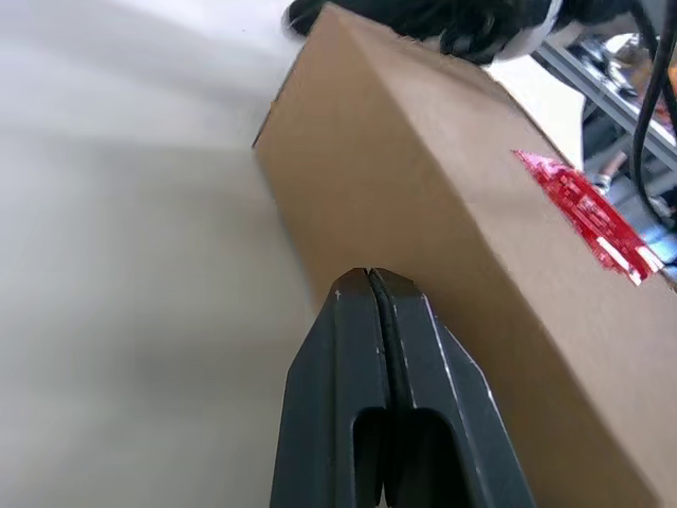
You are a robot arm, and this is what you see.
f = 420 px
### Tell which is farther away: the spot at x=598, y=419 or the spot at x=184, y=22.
The spot at x=184, y=22, by depth.

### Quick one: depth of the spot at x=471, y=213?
Approximately 8.8 cm.

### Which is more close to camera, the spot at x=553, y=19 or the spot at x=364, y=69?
The spot at x=364, y=69 is the nearer one.

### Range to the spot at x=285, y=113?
Depth: 14.9 cm.

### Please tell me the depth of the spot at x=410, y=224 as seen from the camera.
Close to 9.9 cm.

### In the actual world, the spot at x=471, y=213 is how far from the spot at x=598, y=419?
4.5 cm or so.

